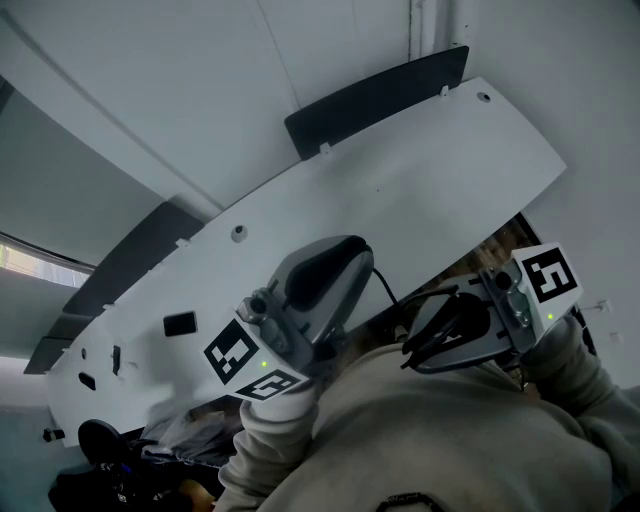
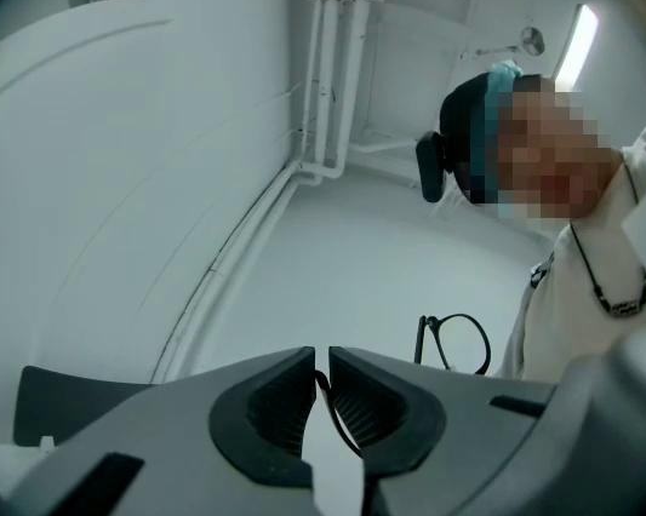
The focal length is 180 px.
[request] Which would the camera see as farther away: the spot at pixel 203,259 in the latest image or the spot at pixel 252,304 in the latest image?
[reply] the spot at pixel 252,304 in the latest image
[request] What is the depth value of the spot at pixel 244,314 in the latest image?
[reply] 1085 millimeters
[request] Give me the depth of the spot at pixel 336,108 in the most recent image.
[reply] 1272 millimeters
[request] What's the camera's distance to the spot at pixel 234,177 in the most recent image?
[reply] 896 millimeters
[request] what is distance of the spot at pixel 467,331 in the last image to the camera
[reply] 1168 millimeters
